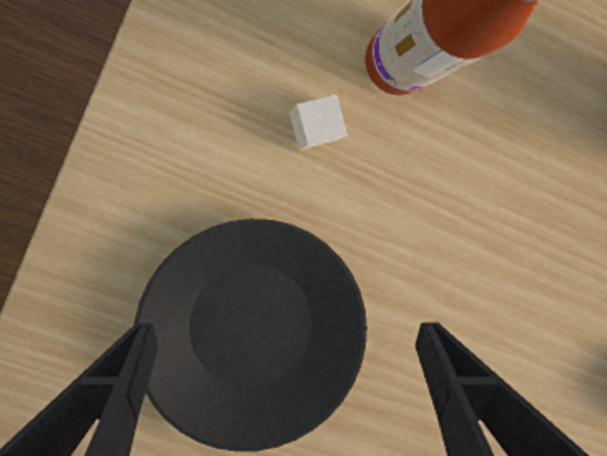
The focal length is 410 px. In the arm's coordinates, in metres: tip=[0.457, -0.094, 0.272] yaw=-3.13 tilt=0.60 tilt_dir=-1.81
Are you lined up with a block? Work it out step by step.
Block: at (318, 122)
Where the gripper would land if lowered vertically: (239, 243)
Gap right in the picture ~ 0.052 m
Gap up in the picture ~ 0.079 m
Picture right, in the arm's axes = (cos(yaw), sin(yaw)) = (cos(-3.13), sin(-3.13)) = (-1.000, -0.012)
Picture up, in the arm's axes = (-sin(yaw), cos(yaw)) = (0.012, -1.000)
Move = gap right * picture right + gap up * picture up = 0.052 * (-1.000, -0.012) + 0.079 * (0.012, -1.000) = (-0.051, -0.080) m
New position = tip + move = (0.457, -0.094) + (-0.051, -0.080) = (0.406, -0.174) m
Distance to move = sqrt((-0.051)**2 + (-0.080)**2) = 0.095 m
Lined up (within 0.02 m)? 0.095 >= 0.02, so no
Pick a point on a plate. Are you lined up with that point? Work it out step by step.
Plate: at (253, 335)
Where the gripper would land if lowered vertically: (239, 243)
Gap right in the picture ~ 0.010 m
Gap up in the picture ~ -0.066 m
Picture right, in the arm's axes = (cos(yaw), sin(yaw)) = (cos(-3.13), sin(-3.13)) = (-1.000, -0.012)
Picture up, in the arm's axes = (-sin(yaw), cos(yaw)) = (0.012, -1.000)
Move = gap right * picture right + gap up * picture up = 0.010 * (-1.000, -0.012) + (-0.066) * (0.012, -1.000) = (-0.011, 0.066) m
New position = tip + move = (0.457, -0.094) + (-0.011, 0.066) = (0.446, -0.028) m
Distance to move = sqrt((-0.011)**2 + 0.066**2) = 0.067 m
Lined up (within 0.02 m)? 0.067 >= 0.02, so no
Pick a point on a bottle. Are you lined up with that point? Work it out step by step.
Bottle: at (474, 4)
Where the gripper would land if lowered vertically: (239, 243)
Gap right in the picture ~ 0.104 m
Gap up in the picture ~ 0.120 m
Picture right, in the arm's axes = (cos(yaw), sin(yaw)) = (cos(-3.13), sin(-3.13)) = (-1.000, -0.012)
Picture up, in the arm's axes = (-sin(yaw), cos(yaw)) = (0.012, -1.000)
Move = gap right * picture right + gap up * picture up = 0.104 * (-1.000, -0.012) + 0.120 * (0.012, -1.000) = (-0.103, -0.121) m
New position = tip + move = (0.457, -0.094) + (-0.103, -0.121) = (0.354, -0.215) m
Distance to move = sqrt((-0.103)**2 + (-0.121)**2) = 0.159 m
Lined up (within 0.02 m)? 0.159 >= 0.02, so no
